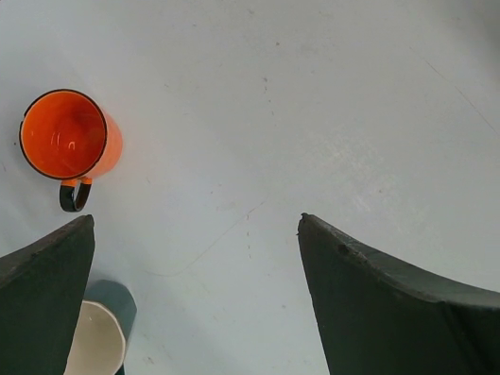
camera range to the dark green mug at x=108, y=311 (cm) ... 33
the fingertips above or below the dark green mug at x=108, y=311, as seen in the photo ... above
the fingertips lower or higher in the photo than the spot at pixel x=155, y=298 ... higher
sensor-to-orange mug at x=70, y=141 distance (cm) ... 44
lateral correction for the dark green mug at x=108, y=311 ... left
